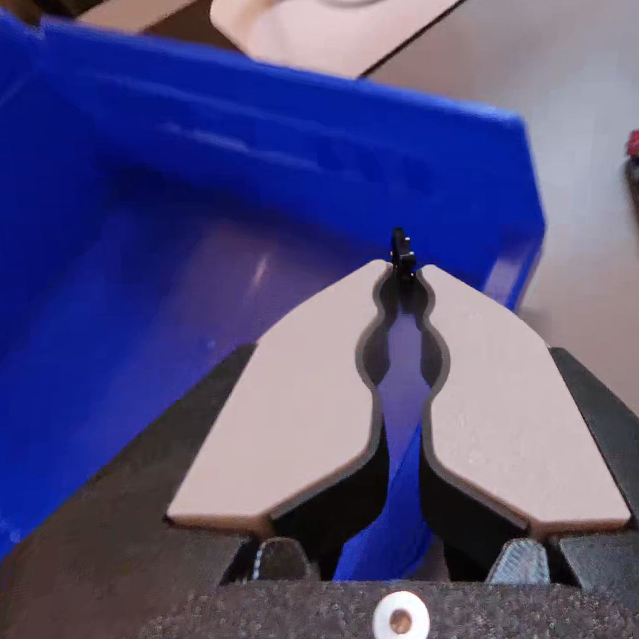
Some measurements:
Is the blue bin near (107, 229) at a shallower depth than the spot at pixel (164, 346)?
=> No
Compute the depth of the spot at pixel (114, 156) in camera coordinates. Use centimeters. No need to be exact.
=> 34 centimeters
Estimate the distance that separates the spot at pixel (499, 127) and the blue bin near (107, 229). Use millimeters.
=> 270 millimeters
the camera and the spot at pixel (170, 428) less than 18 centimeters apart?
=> Yes
